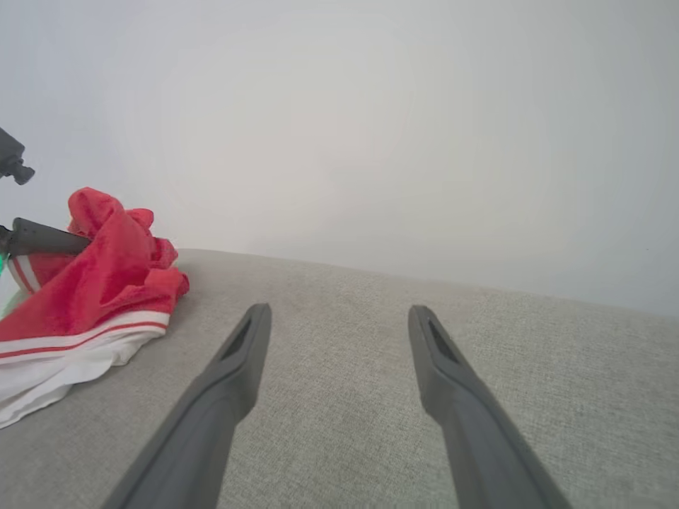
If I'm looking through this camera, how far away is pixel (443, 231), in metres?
Maybe 0.526m.

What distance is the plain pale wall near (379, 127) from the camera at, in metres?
Somewhere near 0.490m.

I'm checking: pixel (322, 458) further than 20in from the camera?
no

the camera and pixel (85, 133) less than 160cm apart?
yes

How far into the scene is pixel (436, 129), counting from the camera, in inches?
It's roughly 18.0in from the lens.

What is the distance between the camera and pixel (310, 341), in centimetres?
I'd estimate 25.9cm.

